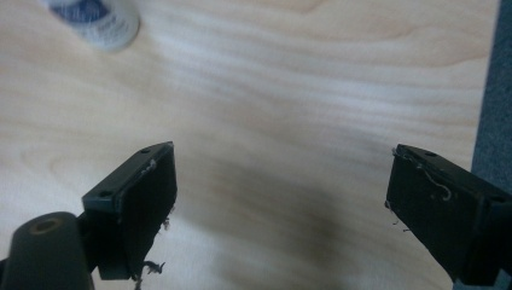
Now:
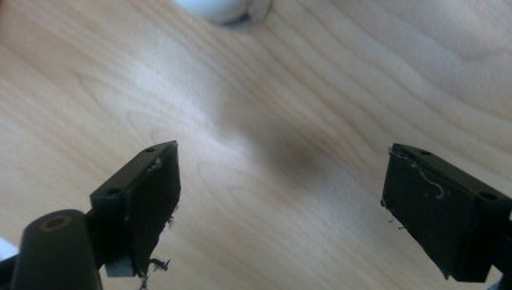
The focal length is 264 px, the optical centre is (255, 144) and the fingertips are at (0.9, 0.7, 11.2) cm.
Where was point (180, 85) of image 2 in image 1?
[75, 108]
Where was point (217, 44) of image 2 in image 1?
[104, 63]
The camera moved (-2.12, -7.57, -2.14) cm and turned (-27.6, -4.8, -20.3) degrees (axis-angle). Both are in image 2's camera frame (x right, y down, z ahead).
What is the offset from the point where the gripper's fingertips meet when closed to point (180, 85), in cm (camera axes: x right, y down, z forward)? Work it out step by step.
Same point in image 1: (75, 108)
Lens distortion: small
Corrected for the turn = (75, 108) rotated by (27.6, 4.8, 20.3) degrees = (115, -112)
Parallax in y = -112 − 85 = -197 px
Pixels from centre = -112 − 144 = -256 px
Depth = (focal length × move down − pixels from centre × move ahead) ÷ parallax = (264 × (-7.57) − (-256) × (-2.14)) ÷ (-197) = (-1998.48 − 547.84) ÷ (-197) = -2546.32 ÷ (-197) = 12.9 cm
Right of the camera = (x − centre x) × depth ÷ focal length = (180 − 255) × 12.9 ÷ 264 = -3.7 cm
Down from the camera = (y − centre y) × depth ÷ focal length = (85 − 144) × 12.9 ÷ 264 = -2.9 cm
Offset = (right, down, depth) − fingertips = (-3.7, -2.9, 12.9) − (0.9, 0.7, 11.2) = (-4.6, -3.6, 1.7) cm
Is that point where the fingertips would close? no
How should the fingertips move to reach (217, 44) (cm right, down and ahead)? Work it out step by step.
Same point in image 1: (104, 63)
Lens distortion: small
Corrected for the turn = (104, 63) rotated by (27.6, 4.8, 20.3) degrees = (156, -176)
Parallax in y = -176 − 44 = -220 px
Pixels from centre = -176 − 144 = -320 px
Depth = (focal length × move down − pixels from centre × move ahead) ÷ parallax = (264 × (-7.57) − (-320) × (-2.14)) ÷ (-220) = (-1998.48 − 684.8) ÷ (-220) = -2683.28 ÷ (-220) = 12.2 cm
Right of the camera = (x − centre x) × depth ÷ focal length = (217 − 255) × 12.2 ÷ 264 = -1.8 cm
Down from the camera = (y − centre y) × depth ÷ focal length = (44 − 144) × 12.2 ÷ 264 = -4.6 cm
Offset = (right, down, depth) − fingertips = (-1.8, -4.6, 12.2) − (0.9, 0.7, 11.2) = (-2.7, -5.3, 1.0) cm
Is that point where the fingertips would close? no
